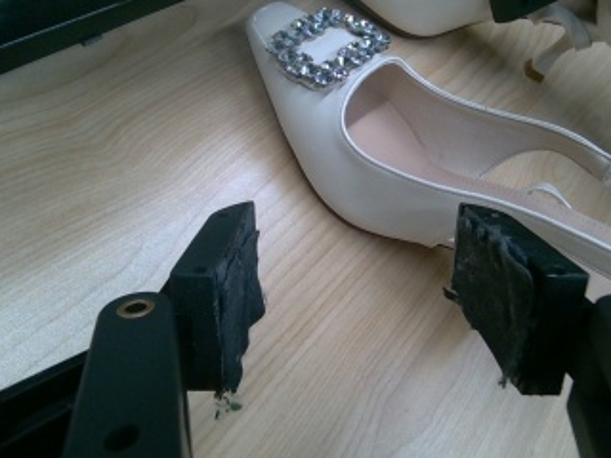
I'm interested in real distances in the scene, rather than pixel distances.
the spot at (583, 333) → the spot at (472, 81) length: 10.4 in
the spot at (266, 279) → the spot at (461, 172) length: 4.6 in
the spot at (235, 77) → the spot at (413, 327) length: 6.2 in
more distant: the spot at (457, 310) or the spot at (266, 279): The spot at (457, 310)
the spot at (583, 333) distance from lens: 2.8 in
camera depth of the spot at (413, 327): 7.9 in
